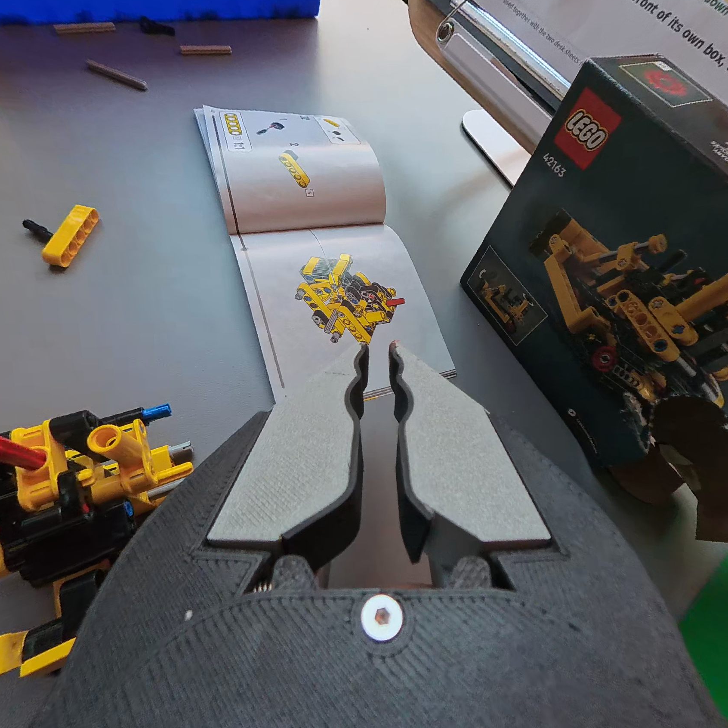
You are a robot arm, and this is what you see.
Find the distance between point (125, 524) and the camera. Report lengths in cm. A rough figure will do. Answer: 10 cm
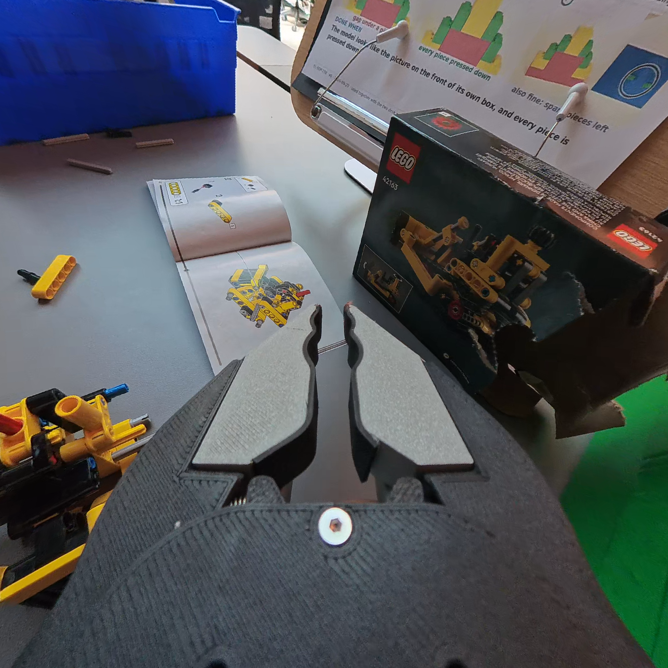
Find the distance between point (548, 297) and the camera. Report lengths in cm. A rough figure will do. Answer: 13 cm
